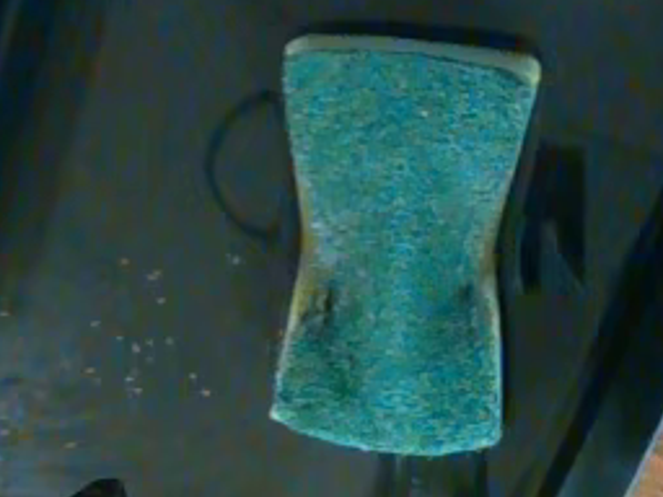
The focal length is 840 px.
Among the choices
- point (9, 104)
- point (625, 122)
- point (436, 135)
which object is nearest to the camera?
point (436, 135)

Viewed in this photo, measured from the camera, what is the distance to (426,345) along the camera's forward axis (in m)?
0.192

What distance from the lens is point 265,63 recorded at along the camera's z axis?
0.212m

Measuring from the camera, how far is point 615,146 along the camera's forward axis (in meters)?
0.202

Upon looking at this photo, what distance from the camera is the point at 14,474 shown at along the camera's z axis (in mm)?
248

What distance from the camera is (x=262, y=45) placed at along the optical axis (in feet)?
0.694

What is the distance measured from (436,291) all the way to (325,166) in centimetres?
3.7

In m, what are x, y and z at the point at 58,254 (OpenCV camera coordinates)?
(-0.071, 0.001, 0.232)

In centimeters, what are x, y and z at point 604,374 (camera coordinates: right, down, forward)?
(7.1, 3.3, 21.4)

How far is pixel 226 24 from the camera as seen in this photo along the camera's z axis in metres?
0.212

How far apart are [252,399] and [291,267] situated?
0.126 feet

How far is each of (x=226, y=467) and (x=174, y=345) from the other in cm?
3.7

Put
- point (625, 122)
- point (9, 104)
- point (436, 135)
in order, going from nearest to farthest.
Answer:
point (436, 135) < point (625, 122) < point (9, 104)

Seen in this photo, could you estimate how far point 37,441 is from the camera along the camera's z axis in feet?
0.802

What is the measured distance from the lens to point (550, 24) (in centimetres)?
19.9

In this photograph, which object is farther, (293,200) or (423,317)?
(293,200)

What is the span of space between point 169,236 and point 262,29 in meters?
0.059

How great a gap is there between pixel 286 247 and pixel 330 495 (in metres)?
0.070

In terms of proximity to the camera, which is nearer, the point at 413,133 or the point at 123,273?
the point at 413,133

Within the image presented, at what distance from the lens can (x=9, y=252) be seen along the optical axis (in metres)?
0.234

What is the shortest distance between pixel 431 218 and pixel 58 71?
0.105 meters

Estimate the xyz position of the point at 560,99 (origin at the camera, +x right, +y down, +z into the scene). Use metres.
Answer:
(0.057, -0.037, 0.202)

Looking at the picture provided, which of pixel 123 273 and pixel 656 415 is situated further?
pixel 123 273
